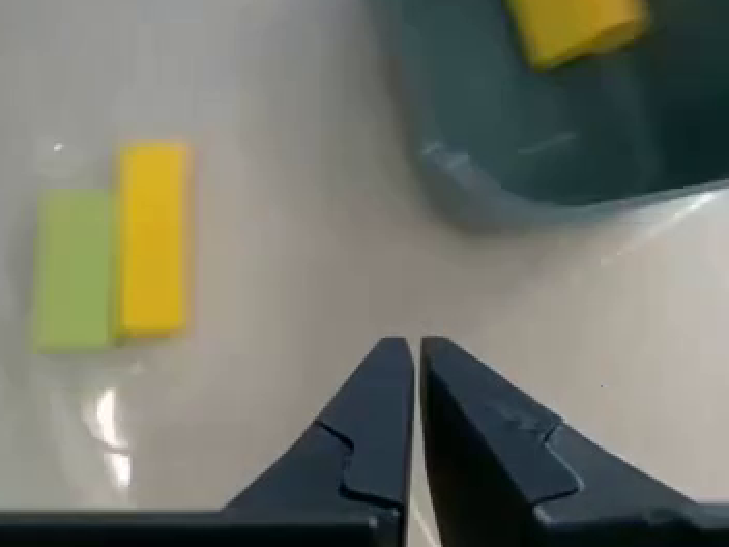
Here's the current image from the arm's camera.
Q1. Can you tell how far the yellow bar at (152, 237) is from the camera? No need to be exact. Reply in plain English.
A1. From where the picture was taken, the yellow bar at (152, 237) is about 268 mm away.

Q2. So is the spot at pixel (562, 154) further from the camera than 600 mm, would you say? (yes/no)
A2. No.

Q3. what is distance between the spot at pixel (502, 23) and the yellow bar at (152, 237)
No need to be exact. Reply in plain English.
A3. Measured in 3D, the distance from the spot at pixel (502, 23) to the yellow bar at (152, 237) is 193 mm.

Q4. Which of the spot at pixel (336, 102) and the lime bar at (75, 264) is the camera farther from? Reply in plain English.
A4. Between the spot at pixel (336, 102) and the lime bar at (75, 264), the object deeper in the scene is the spot at pixel (336, 102).

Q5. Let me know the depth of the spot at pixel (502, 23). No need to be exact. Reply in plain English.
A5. From where the picture was taken, the spot at pixel (502, 23) is about 324 mm away.

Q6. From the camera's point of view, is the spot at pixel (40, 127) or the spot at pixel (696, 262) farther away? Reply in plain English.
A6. Of the spot at pixel (696, 262) and the spot at pixel (40, 127), the one with the larger depth is the spot at pixel (696, 262).

